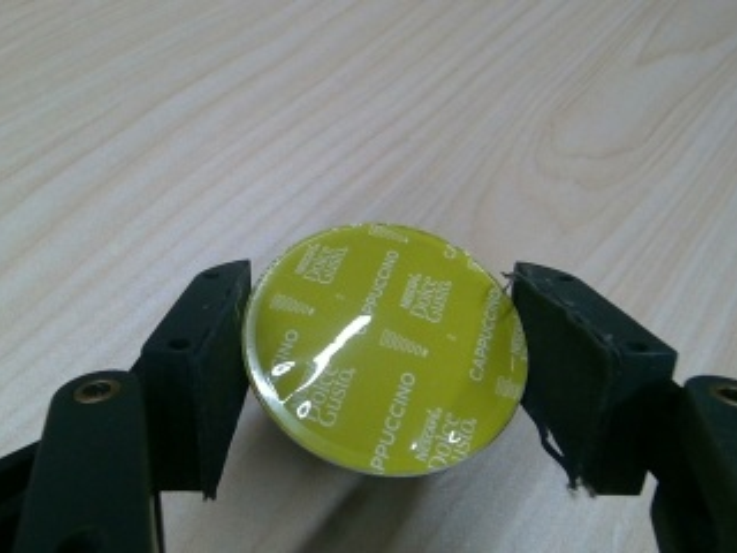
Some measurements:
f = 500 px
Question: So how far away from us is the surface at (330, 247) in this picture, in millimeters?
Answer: 90 mm

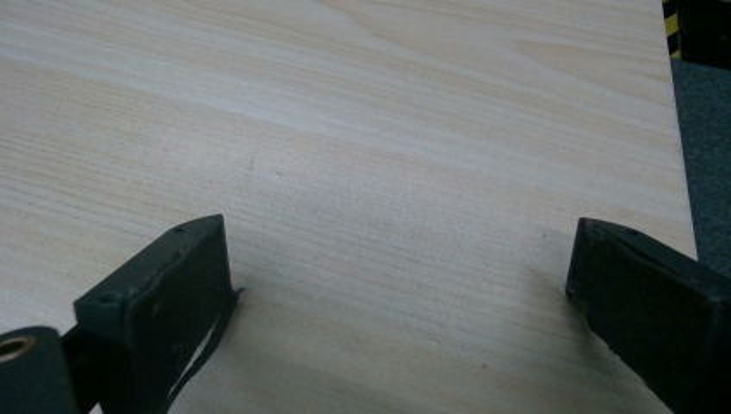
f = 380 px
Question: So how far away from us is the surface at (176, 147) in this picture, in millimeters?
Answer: 122 mm

